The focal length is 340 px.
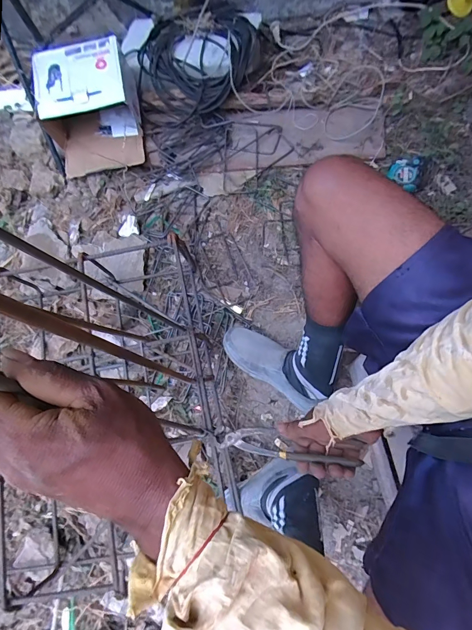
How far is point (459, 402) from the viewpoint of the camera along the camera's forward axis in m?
0.34

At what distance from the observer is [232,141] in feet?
3.10

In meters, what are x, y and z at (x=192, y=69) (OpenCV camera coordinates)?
(-0.120, -0.676, 0.940)

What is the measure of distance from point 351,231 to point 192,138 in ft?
2.21

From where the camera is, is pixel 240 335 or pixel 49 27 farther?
pixel 49 27

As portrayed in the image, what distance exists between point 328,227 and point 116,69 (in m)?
0.72

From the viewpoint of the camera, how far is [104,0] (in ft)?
3.16

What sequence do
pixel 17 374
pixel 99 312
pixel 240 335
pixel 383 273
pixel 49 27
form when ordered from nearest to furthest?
pixel 17 374, pixel 383 273, pixel 240 335, pixel 99 312, pixel 49 27

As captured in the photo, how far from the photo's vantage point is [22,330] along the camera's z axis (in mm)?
823

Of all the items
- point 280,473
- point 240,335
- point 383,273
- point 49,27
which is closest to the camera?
point 383,273

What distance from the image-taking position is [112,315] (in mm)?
818

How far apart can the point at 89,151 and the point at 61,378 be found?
0.87 meters

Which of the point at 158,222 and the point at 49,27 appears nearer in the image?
the point at 158,222

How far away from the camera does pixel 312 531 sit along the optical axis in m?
0.53

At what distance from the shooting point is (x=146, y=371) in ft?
2.62

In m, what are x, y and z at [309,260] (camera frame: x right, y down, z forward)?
(0.115, -0.085, 0.534)

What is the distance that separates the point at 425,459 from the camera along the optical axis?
0.41m

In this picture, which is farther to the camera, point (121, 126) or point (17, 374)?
point (121, 126)

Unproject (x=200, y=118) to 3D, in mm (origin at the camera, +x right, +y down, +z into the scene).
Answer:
(-98, -543, 945)

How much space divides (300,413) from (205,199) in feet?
1.97

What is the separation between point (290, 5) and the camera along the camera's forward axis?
1.00m

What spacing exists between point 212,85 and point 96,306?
0.67m

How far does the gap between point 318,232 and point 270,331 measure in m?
0.37
